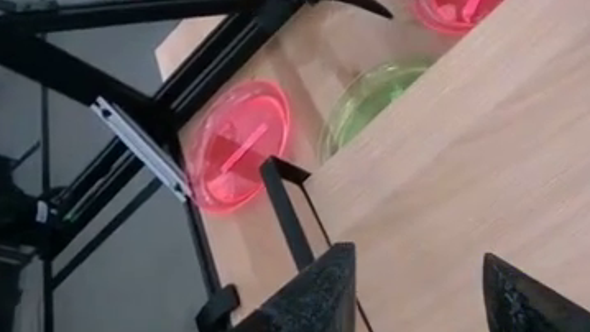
Operator: Range to the point at 207,129? Answer in a sentence.
Robot: The point at 207,129 has a depth from the camera of 0.644 metres.
Operator: I'd like to know the distance between the point at 41,229 and the point at 299,53. Answer in a sentence.
Robot: The vector from the point at 41,229 to the point at 299,53 has a length of 0.426 metres.
Operator: camera to the point at 253,227 distance pls
Answer in a sentence.
Robot: Relative to the camera, the point at 253,227 sits at a depth of 0.540 metres.
Operator: Depth reading at the point at 43,122? Answer in a sentence.
Robot: The point at 43,122 has a depth from the camera of 3.133 metres.
Operator: What's the distance to the point at 41,229 from the camera position? Answer in a sentence.
Robot: The distance from the camera to the point at 41,229 comes out to 0.747 metres.
Operator: camera to the point at 360,178 distance pls
Answer in a sentence.
Robot: The z-distance from the camera to the point at 360,178 is 0.286 metres.
Operator: how far away is the point at 299,53 from the camera in this shot
Answer in a sentence.
Robot: The camera is separated from the point at 299,53 by 0.591 metres.
Operator: i need the depth for the point at 567,270
Answer in a sentence.
Robot: In this image, the depth of the point at 567,270 is roughly 0.198 metres.
